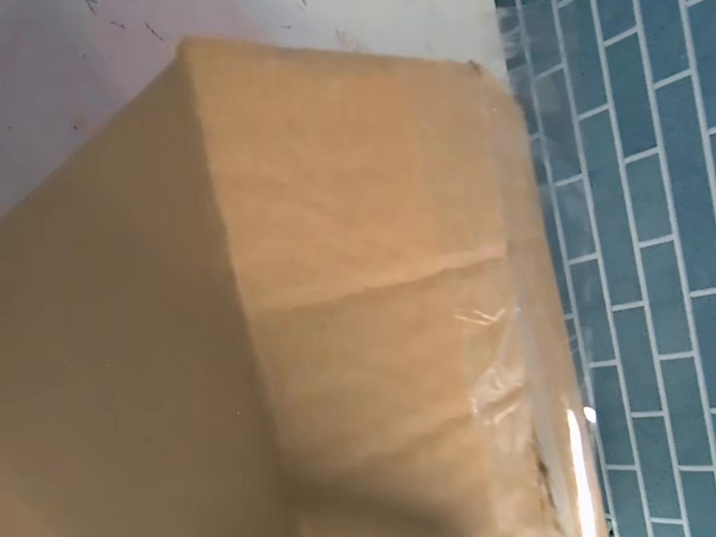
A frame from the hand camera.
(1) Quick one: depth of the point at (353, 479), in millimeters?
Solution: Estimated at 86 mm.
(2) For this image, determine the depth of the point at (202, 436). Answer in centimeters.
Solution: The depth is 8.9 cm.
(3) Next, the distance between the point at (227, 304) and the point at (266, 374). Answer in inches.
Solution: They're about 0.4 in apart.
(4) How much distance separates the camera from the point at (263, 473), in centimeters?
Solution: Estimated at 8.0 cm.
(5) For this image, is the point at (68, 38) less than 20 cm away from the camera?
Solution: no
